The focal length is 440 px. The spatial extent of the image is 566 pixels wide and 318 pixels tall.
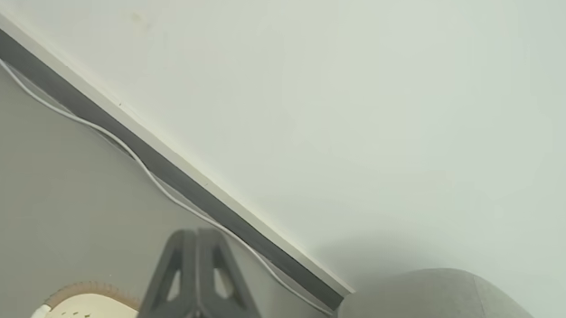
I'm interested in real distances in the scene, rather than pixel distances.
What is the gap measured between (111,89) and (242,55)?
240mm

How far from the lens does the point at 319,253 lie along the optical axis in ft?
3.088

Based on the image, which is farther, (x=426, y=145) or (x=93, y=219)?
(x=426, y=145)

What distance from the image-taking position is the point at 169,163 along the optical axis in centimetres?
81.9

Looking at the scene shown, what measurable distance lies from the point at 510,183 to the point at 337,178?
0.280 m

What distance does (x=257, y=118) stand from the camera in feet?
2.507

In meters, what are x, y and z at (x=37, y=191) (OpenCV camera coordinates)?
(-0.362, 0.045, 0.609)

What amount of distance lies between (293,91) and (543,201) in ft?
1.540

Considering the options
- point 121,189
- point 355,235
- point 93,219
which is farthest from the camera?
point 355,235

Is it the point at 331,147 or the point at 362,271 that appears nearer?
the point at 331,147

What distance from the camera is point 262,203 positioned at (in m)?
0.874

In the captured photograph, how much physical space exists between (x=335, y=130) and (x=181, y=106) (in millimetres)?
264

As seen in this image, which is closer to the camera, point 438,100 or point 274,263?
point 438,100

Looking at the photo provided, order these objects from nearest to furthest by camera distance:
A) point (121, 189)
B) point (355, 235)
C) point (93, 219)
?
point (93, 219) → point (121, 189) → point (355, 235)

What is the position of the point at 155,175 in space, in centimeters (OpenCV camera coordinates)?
(-24.1, 3.0, 82.9)

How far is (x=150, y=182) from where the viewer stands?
0.808 metres

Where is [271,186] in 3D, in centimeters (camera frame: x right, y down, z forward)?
(-2.0, 5.2, 84.7)

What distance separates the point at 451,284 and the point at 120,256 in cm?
52.0

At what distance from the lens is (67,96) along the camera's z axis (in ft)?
2.448

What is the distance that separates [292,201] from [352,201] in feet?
0.359

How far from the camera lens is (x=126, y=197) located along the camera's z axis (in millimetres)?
738

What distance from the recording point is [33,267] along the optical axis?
1.744 feet

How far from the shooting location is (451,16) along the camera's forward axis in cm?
65.4
